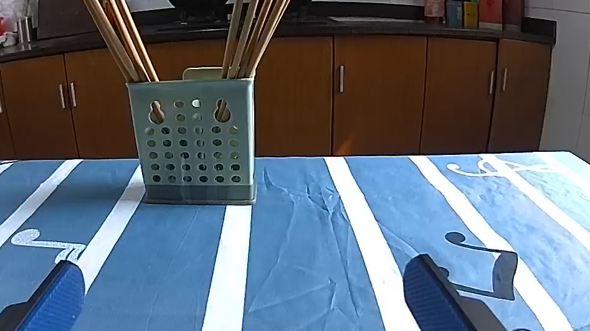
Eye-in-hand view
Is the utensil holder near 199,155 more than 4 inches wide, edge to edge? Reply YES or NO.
YES.
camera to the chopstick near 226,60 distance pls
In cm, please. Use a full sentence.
The chopstick near 226,60 is at a depth of 37 centimeters.
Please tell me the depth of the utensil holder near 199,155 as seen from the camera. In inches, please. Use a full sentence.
From where the picture was taken, the utensil holder near 199,155 is about 16 inches away.
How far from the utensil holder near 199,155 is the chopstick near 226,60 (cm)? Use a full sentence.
The straight-line distance between the chopstick near 226,60 and the utensil holder near 199,155 is 11 centimeters.
